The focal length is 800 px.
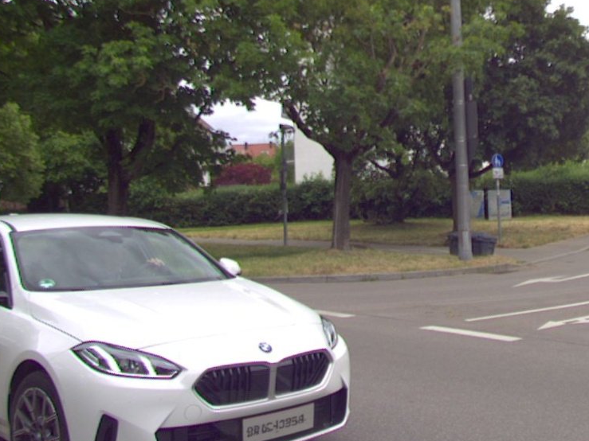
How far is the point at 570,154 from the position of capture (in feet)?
95.9

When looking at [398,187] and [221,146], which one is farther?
[398,187]

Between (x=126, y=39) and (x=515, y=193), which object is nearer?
(x=126, y=39)

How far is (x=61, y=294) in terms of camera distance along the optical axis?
6.43 m

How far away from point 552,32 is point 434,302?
51.8 feet

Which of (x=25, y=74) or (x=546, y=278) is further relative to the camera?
(x=25, y=74)

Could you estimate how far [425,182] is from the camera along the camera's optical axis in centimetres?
3173

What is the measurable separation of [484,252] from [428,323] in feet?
30.2

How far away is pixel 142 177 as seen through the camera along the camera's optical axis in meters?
23.1

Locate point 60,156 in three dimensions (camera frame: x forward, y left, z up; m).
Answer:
(46.53, 12.83, 3.53)

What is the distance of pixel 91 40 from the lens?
21354 millimetres

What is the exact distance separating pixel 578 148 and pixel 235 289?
80.0 feet

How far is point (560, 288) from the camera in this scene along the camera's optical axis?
13.8 metres

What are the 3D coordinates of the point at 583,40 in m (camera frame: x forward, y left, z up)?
(25.33, -9.63, 5.85)

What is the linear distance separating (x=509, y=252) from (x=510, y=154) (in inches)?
186

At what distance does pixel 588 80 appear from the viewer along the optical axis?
82.9 feet

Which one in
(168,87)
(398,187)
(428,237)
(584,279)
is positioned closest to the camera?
(584,279)

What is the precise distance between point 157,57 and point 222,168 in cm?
507

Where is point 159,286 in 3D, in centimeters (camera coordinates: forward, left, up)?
(533, 85, -41)

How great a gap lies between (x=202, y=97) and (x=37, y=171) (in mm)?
23114

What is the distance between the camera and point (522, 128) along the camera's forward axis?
2467cm

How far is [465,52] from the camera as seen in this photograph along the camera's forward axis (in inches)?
631

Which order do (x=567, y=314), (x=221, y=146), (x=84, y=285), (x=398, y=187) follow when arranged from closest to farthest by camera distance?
(x=84, y=285) < (x=567, y=314) < (x=221, y=146) < (x=398, y=187)
